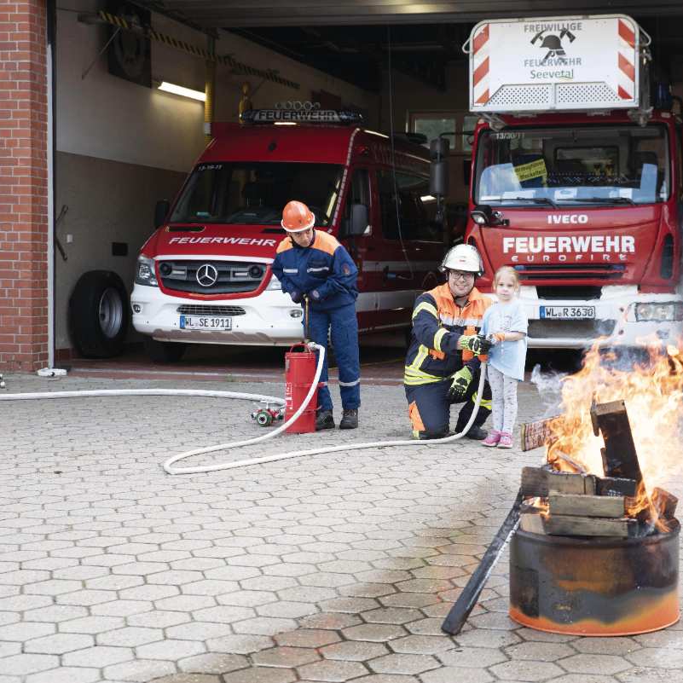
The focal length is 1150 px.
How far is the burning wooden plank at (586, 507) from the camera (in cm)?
431.6
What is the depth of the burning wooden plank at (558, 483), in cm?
462.1
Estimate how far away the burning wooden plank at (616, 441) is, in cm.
461.7
